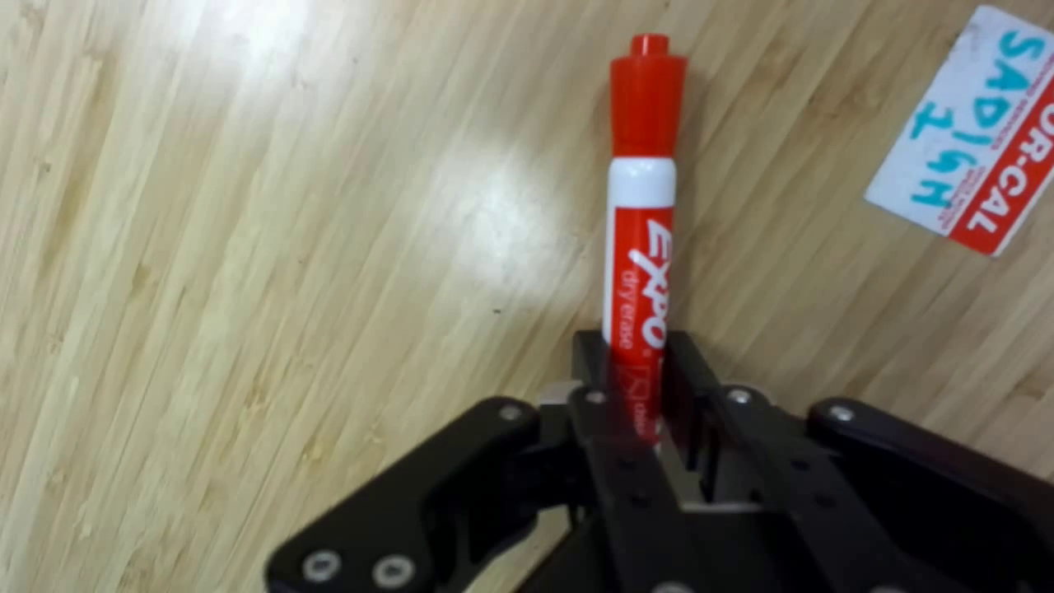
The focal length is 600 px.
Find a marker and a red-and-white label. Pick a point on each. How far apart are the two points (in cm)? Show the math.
Marker: at (645, 71), depth ~ 13.5 cm
Red-and-white label: at (642, 223), depth ~ 14.4 cm
Offset in the image plane ~ 3.3 cm
Depth offset = 14.4 - 13.5 = 0.9 cm
Straight-line distance = sqrt(offset in the image plane**2 + depth offset**2) = sqrt(3.3**2 + 0.9**2) = 3.4 cm
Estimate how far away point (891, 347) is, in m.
0.16
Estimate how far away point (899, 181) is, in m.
0.15
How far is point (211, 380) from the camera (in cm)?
19.0
